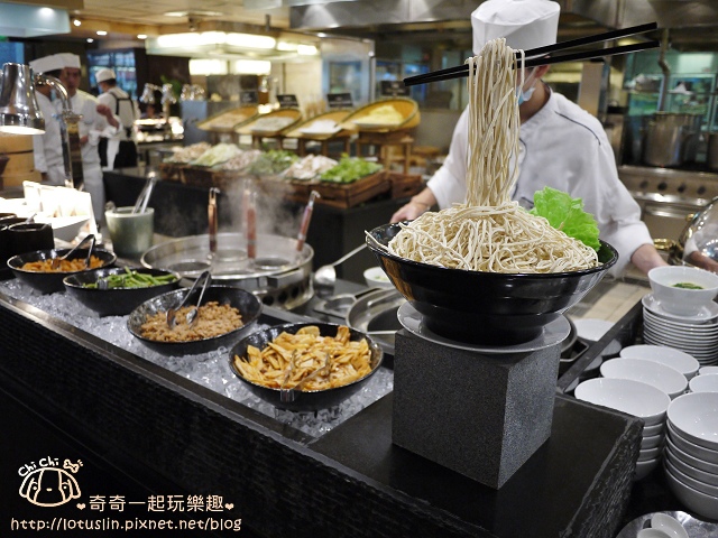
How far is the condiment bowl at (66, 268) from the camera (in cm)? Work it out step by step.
Edge pixels: (11, 271), (116, 258)
Actual span ≈ 36.5 cm
Apparent span = sqrt((116 - 11)^2 + (271 - 258)^2) = 106 px
Focal length ≈ 580 px
Depth = focal length * actual span / apparent span = 580 * 36.5 / 106 = 199.7 cm
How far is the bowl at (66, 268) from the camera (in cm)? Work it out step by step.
Edge pixels: (10, 271), (116, 258)
Actual span ≈ 36.7 cm
Apparent span = sqrt((116 - 10)^2 + (271 - 258)^2) = 107 px
Depth = focal length * actual span / apparent span = 580 * 36.7 / 107 = 198.9 cm
